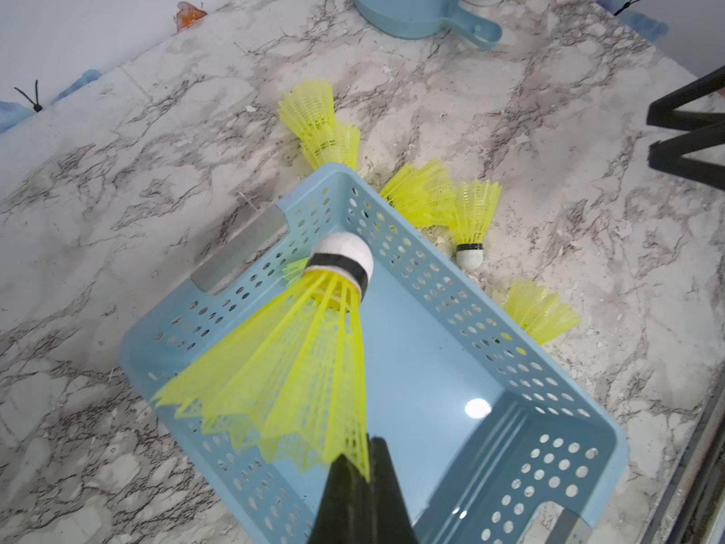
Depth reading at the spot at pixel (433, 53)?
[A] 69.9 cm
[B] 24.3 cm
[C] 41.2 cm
C
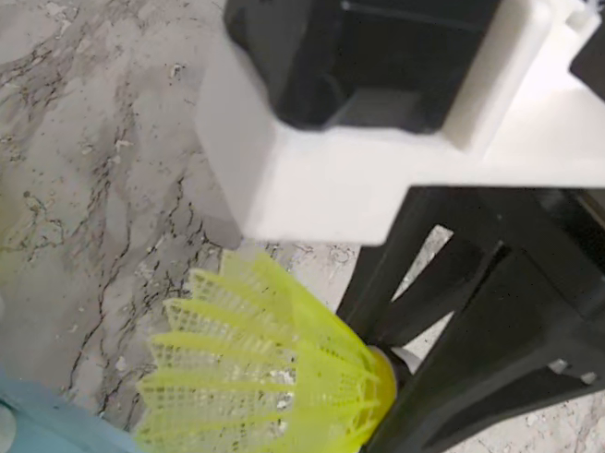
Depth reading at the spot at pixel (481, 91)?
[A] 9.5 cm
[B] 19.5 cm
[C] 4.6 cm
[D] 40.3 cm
A
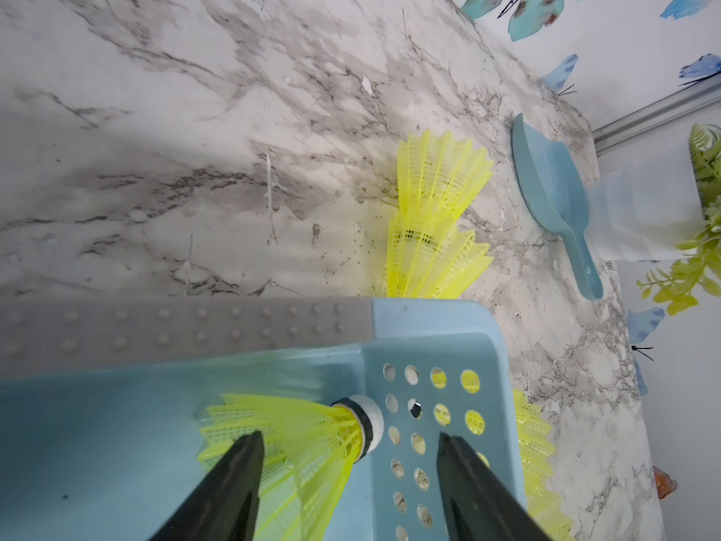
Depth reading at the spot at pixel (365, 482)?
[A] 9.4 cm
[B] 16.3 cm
B
